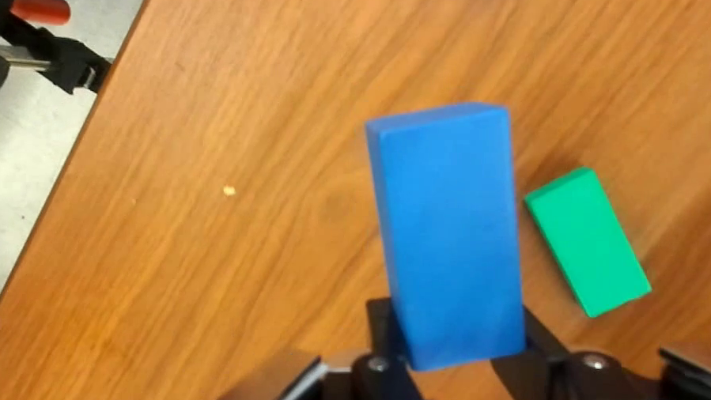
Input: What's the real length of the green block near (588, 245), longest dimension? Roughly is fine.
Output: 6 centimetres
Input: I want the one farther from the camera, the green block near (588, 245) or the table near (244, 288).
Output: the table
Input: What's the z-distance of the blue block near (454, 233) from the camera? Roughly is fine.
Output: 14 centimetres
